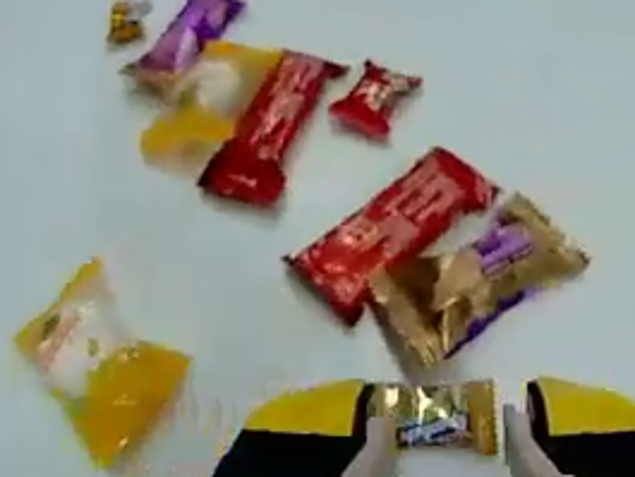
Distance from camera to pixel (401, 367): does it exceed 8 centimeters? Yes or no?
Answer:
yes
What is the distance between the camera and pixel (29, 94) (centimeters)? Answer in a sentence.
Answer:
Pixel (29, 94) has a depth from the camera of 26 centimeters.
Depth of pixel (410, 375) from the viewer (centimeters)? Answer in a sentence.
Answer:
From the viewpoint of this photo, pixel (410, 375) is 17 centimeters away.
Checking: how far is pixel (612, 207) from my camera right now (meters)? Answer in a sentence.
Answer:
Pixel (612, 207) lies at roughly 0.20 meters from the camera.
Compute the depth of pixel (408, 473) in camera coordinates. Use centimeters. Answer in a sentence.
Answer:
Pixel (408, 473) lies at roughly 16 centimeters from the camera.
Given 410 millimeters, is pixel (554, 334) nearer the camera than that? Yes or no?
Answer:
yes
